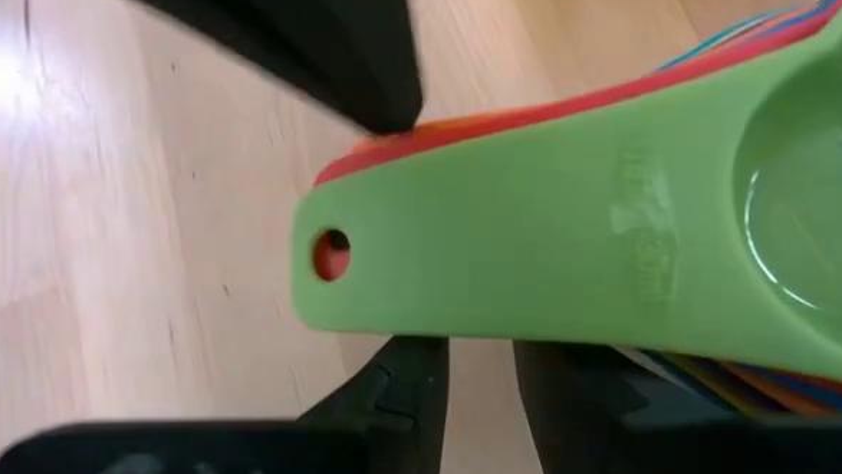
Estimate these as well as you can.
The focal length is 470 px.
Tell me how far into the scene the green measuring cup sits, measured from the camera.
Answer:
6.6 centimeters
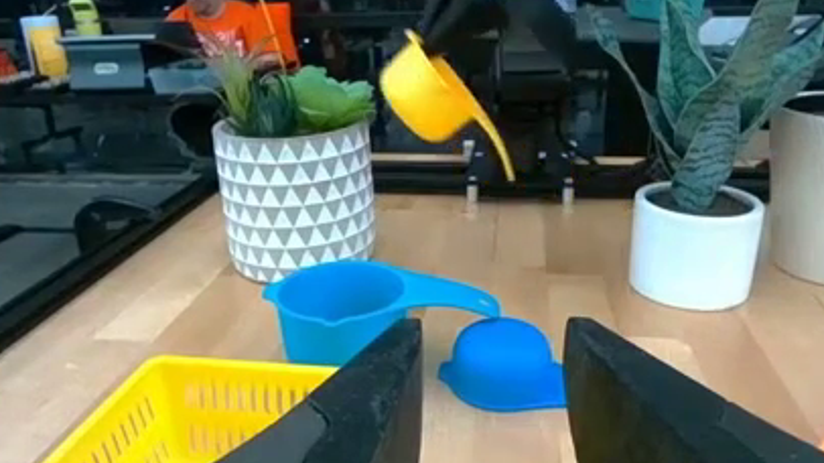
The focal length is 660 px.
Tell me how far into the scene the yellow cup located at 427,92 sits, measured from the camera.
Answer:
51.8 centimeters
